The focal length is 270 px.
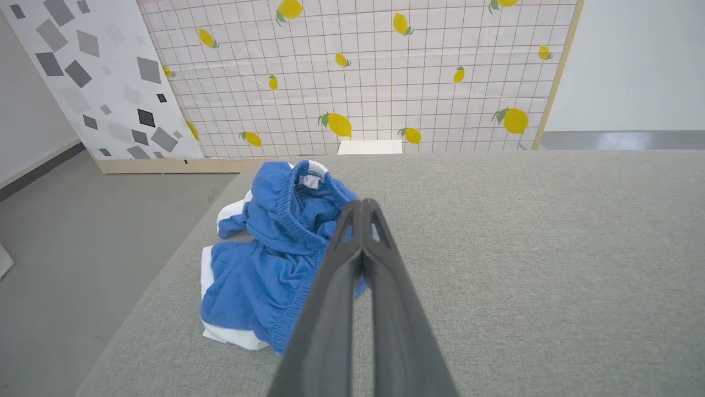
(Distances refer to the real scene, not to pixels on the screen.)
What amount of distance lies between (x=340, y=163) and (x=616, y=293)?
35.7 centimetres

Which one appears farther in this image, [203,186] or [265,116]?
[203,186]

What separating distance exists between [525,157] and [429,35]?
50.9 cm

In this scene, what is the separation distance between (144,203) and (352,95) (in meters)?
0.886

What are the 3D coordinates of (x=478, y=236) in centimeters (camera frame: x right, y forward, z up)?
(13.4, 27.9, -5.1)

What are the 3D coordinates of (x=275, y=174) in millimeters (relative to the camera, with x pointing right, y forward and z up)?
(-73, 262, 13)

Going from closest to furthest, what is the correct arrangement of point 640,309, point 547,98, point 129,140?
point 640,309, point 547,98, point 129,140

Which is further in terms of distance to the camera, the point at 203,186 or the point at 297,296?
the point at 203,186

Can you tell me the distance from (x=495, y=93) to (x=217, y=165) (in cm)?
103.9

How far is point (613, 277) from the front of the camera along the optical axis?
0.226 m

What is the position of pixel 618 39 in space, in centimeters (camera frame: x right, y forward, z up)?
(88.3, 83.1, 48.4)

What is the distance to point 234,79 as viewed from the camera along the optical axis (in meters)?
0.867

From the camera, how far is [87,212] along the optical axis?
1.007m

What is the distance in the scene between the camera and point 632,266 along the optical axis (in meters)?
0.232

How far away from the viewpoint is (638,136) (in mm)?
1015

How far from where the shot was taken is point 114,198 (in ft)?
3.490

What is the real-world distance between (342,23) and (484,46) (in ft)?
1.330

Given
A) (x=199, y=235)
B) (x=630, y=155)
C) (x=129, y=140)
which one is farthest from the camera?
(x=129, y=140)

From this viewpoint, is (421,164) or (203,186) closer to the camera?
(421,164)

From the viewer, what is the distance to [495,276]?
24.1cm

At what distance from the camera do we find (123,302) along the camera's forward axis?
687 millimetres

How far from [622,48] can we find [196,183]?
5.300ft

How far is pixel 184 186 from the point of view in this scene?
1.083 meters
